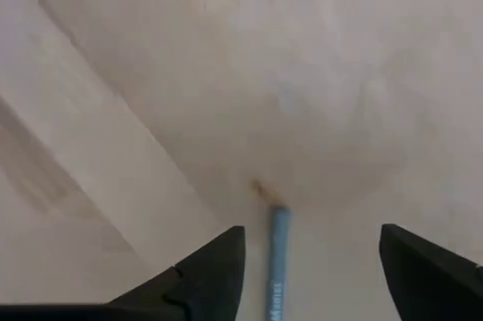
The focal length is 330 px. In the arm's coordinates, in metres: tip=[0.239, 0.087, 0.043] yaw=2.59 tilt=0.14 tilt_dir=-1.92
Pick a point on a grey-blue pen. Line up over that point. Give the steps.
Grey-blue pen: at (280, 214)
Spot straight below the gripper: (304, 194)
Gap right in the picture ≈ -0.012 m
Gap up in the picture ≈ -0.011 m
Picture right, in the arm's axes = (cos(yaw), sin(yaw)) = (cos(2.59), sin(2.59)) = (-0.852, 0.524)
Picture up, in the arm's axes = (-sin(yaw), cos(yaw)) = (-0.524, -0.852)
Move = gap right × picture right + gap up × picture up = -0.012 × (-0.852, 0.524) + (-0.011) × (-0.524, -0.852) = (0.016, 0.003) m
Goal = tip + move = (0.239, 0.087) + (0.016, 0.003) = (0.255, 0.090) m
Distance to move = √(0.016² + 0.003²) = 0.016 m
Lined up before the move (within 0.02 m)? 0.016 < 0.02, so yes
